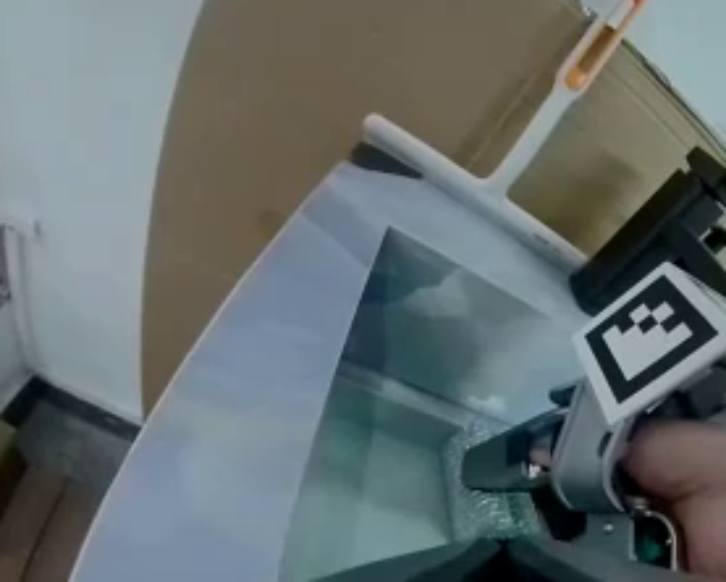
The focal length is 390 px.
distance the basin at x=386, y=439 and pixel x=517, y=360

12.6 cm

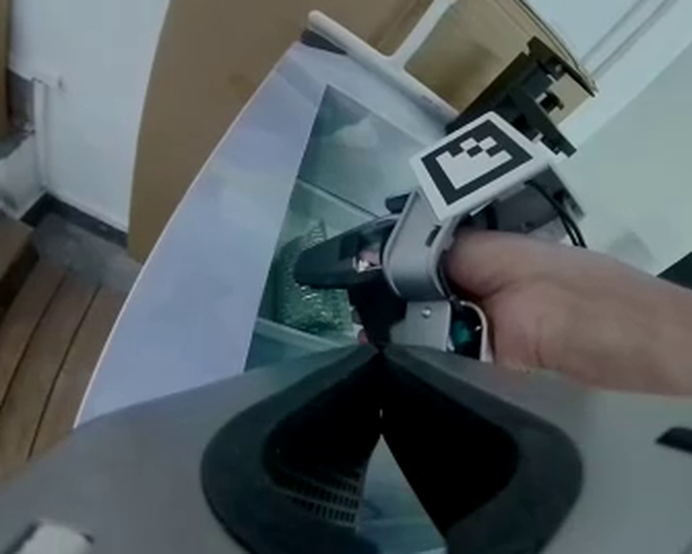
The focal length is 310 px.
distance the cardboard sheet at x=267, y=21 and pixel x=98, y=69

34.6 cm

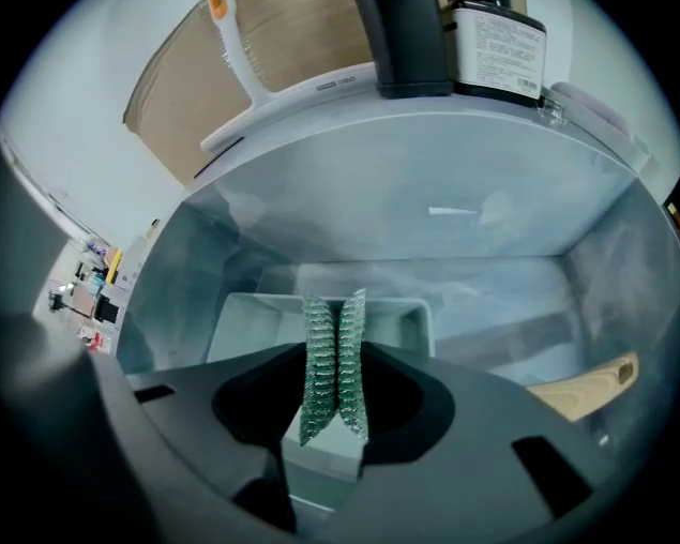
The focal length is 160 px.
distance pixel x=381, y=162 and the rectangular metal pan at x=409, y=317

12.0 cm

